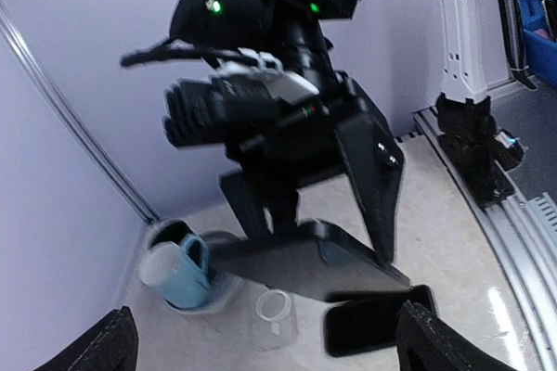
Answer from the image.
<question>Could you estimate how far the phone at pixel [362, 326] is from the camera?</question>
<answer>383mm</answer>
<question>How far should you strafe to line up with the phone at pixel [362, 326]?</question>
<answer>right: 133mm</answer>
<question>Teleop question: on the wrist feed, do I drive up or down to aim at the phone at pixel [362, 326]?</question>
<answer>down</answer>
<question>quick check: the mug at pixel [174, 270] left or right of the tool tip</question>
<answer>left</answer>
<question>What's the camera depth reading for the mug at pixel [174, 270]?</question>
<answer>463mm</answer>
